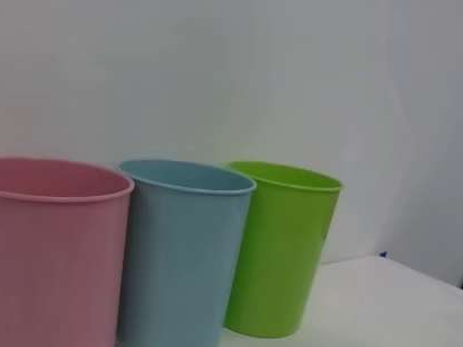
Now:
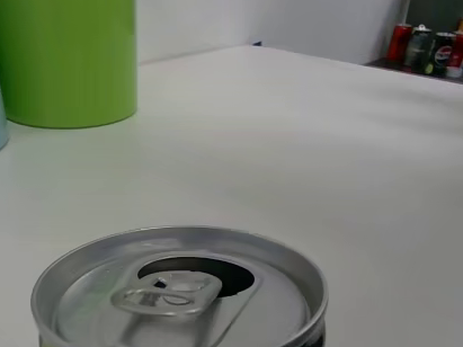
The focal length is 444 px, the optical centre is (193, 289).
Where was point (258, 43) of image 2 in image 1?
[384, 253]
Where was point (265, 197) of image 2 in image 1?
out of view
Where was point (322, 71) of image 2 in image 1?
[441, 297]
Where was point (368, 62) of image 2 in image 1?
out of view
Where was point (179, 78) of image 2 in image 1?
[327, 290]
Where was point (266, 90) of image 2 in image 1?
[396, 315]
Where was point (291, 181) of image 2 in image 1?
out of view
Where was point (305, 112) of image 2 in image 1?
[429, 346]
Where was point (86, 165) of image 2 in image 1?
out of view
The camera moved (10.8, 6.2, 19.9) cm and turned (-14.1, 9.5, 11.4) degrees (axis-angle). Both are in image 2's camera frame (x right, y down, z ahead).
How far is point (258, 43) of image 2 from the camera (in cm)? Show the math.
Same point in image 1: (384, 253)
Lens distortion: small
With the camera's turn undone = (384, 253) rotated by (14.1, -9.5, -11.4) degrees = (289, 113)
Shift in y = 113 - 43 = 70 px
Pixels from centre = 113 - 289 = -176 px
Depth = (focal length · move down - pixels from centre · move ahead) / shift = (444 · 6.2 - (-176) · 19.9) / 70 = (2752.8 - (-3502.4)) / 70 = 6255.2 / 70 = 89.4 cm
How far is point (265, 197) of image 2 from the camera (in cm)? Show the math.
Same point in image 1: out of view, so can't triangulate
Depth ≈ 34.1 cm
